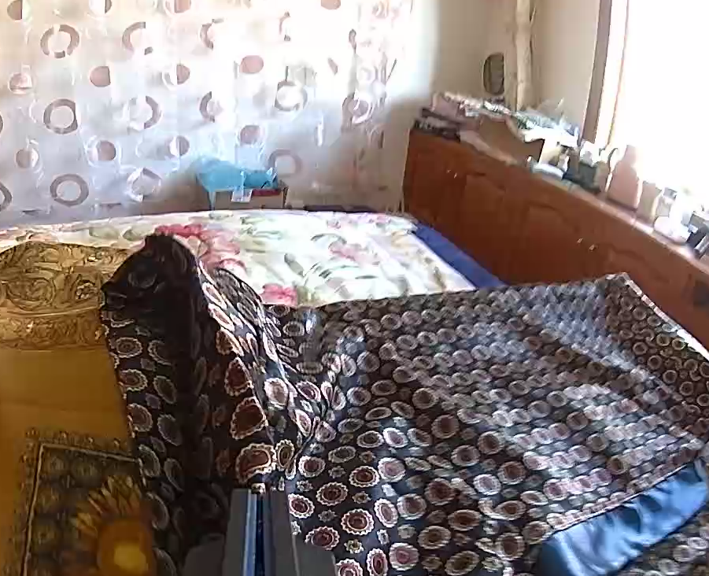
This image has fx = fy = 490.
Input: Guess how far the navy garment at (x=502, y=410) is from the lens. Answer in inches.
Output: about 12.2 inches
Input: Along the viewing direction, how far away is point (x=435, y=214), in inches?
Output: about 88.6 inches
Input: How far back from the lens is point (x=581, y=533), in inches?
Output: about 8.7 inches
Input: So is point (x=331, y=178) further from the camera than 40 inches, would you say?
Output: yes
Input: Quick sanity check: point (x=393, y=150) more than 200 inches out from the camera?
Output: no
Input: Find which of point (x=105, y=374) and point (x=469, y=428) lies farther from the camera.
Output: point (x=469, y=428)
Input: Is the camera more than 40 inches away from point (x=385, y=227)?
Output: yes
